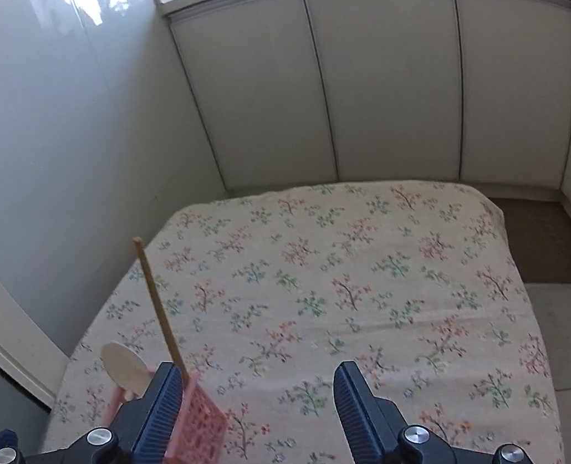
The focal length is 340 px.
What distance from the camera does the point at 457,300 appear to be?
0.39 meters

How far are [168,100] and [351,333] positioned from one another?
2.699ft

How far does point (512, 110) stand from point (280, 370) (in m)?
0.98

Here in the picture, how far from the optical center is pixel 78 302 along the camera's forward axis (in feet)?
1.86

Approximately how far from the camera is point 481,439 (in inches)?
9.58

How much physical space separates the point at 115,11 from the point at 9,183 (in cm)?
52.0

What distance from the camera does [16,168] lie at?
0.44 metres

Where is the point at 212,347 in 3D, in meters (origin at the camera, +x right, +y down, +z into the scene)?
(-0.092, 0.144, 0.401)

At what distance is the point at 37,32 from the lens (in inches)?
17.34

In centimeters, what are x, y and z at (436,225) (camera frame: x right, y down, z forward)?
(23.6, -1.7, 49.8)

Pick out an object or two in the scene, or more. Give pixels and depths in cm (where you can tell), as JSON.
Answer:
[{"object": "holder", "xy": [198, 430], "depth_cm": 25.5}, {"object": "chopstick", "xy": [159, 314]}, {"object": "spoon", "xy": [123, 369], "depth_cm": 25.1}]

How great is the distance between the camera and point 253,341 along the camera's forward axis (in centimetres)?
40.0

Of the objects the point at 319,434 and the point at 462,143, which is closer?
the point at 319,434

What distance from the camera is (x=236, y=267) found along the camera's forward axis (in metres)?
0.51

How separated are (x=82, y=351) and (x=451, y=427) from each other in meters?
0.48

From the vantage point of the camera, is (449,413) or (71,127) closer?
(449,413)

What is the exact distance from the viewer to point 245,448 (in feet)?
0.94

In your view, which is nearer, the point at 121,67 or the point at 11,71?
the point at 11,71
